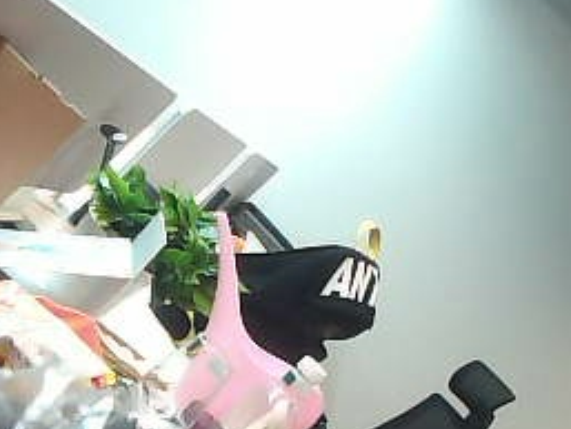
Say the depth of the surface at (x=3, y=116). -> It's 1.25 meters away.
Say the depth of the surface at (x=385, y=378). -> It's 4.62 meters away.
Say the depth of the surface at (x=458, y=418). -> It's 3.19 meters away.
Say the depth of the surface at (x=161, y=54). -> It's 4.54 meters away.
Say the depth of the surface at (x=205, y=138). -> It's 2.91 meters away.
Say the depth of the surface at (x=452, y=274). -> It's 4.69 meters away.
